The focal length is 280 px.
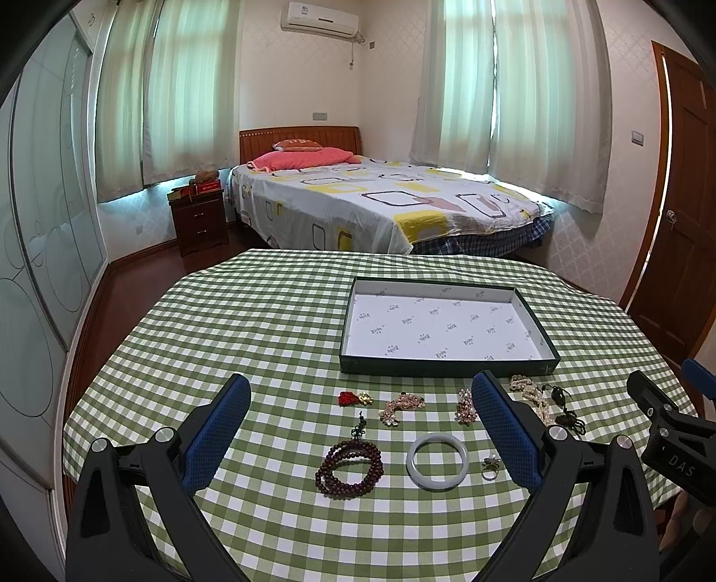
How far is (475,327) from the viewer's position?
0.45 m

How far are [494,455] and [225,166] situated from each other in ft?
8.52

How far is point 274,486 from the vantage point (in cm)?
22.1

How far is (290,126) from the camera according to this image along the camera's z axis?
227.6 centimetres

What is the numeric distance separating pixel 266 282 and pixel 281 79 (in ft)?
8.60

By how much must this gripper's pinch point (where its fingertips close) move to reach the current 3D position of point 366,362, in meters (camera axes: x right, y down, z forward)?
(0.006, 0.046, 0.215)

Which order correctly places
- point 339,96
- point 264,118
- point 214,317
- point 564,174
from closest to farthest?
point 214,317 → point 564,174 → point 264,118 → point 339,96

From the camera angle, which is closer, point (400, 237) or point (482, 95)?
point (400, 237)

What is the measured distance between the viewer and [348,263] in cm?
64.1

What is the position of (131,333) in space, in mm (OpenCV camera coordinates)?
(-450, 67, 393)

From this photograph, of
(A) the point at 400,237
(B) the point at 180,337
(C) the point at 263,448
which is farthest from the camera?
(A) the point at 400,237

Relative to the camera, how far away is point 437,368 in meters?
0.34

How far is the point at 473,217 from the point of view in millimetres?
961

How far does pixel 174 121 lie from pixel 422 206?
2.22 m

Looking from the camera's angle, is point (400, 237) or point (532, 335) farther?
point (400, 237)

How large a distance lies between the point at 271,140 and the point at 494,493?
280.6 centimetres

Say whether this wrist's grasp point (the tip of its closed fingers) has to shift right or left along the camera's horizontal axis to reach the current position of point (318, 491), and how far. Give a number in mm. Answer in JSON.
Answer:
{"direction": "left", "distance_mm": 43}

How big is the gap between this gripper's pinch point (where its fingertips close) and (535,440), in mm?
86

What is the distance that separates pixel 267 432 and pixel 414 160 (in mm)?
2482

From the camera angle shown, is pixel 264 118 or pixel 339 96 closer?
pixel 264 118

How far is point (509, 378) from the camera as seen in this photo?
0.35 metres

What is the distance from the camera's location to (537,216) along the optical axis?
4.471 ft

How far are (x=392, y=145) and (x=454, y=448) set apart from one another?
9.163 ft

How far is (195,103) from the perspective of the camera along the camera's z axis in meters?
1.58

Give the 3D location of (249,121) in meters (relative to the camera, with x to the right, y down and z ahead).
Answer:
(-1.061, -1.672, 2.027)

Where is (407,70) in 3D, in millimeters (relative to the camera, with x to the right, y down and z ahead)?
(439, -2177, 1917)

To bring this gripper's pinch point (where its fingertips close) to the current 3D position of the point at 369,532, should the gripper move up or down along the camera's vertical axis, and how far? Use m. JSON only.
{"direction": "down", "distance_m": 0.181}
